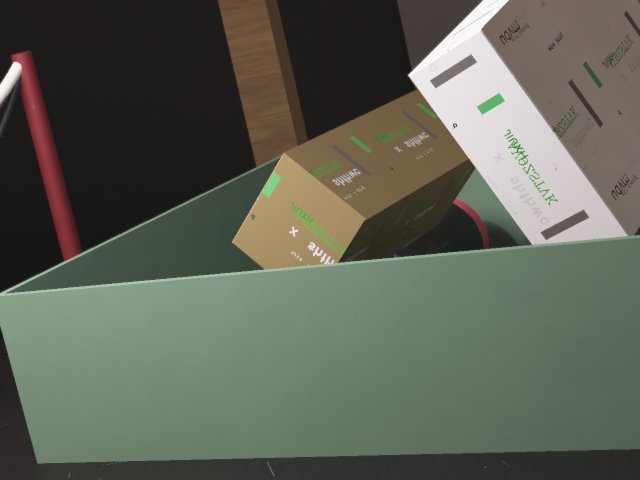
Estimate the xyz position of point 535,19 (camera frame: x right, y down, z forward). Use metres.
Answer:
(0.133, -0.136, 1.031)

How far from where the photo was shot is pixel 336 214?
1.02 meters

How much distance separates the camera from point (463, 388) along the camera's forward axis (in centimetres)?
96.2

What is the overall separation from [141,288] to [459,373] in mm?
219

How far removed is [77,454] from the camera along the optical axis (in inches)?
44.08

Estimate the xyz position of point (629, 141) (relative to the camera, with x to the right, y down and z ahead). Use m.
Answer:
(0.195, -0.062, 1.051)

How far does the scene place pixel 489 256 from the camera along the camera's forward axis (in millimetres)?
930

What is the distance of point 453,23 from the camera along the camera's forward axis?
211.96 inches

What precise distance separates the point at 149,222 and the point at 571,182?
1.258ft

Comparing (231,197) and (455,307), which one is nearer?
(455,307)

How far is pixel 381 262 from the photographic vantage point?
37.96 inches

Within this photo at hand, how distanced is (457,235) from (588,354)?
365 mm

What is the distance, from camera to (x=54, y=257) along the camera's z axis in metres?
4.76

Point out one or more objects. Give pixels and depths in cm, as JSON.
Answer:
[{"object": "box", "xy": [357, 189], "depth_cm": 103.1}]

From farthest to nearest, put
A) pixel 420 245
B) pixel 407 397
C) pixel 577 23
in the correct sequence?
pixel 420 245 > pixel 577 23 > pixel 407 397

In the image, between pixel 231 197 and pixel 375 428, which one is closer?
pixel 375 428

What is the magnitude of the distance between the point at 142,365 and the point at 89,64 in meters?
3.84

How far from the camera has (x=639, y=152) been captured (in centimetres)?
105.5
